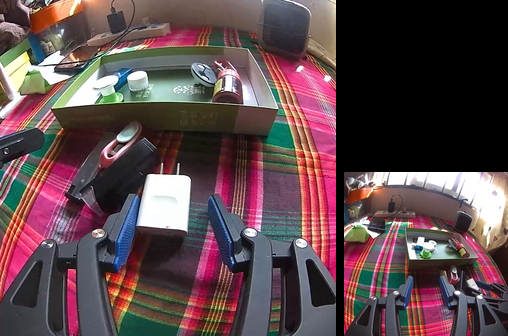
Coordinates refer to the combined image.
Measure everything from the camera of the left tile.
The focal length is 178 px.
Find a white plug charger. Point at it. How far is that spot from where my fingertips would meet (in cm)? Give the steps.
Where the fingertips would meet: pixel (173, 202), depth ~ 12.9 cm
White plug charger: pixel (165, 205), depth ~ 10.8 cm
Forward = object depth - fingertip depth = 10.8 - 12.9 = -2.1 cm
Right of the fingertips ~ -0.5 cm
Down from the fingertips ~ -0.4 cm
Total distance = sqrt(forward**2 + right**2 + down**2) = sqrt((-2.1)**2 + (-0.5)**2 + (-0.4)**2) = 2.2 cm
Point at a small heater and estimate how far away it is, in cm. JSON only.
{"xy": [285, 26], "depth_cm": 23.5}
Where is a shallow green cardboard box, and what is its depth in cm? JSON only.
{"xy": [144, 117], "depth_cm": 16.5}
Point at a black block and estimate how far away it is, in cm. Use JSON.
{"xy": [121, 179], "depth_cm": 12.2}
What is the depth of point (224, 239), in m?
0.08
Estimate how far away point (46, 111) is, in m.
0.24
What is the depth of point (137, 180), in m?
0.13
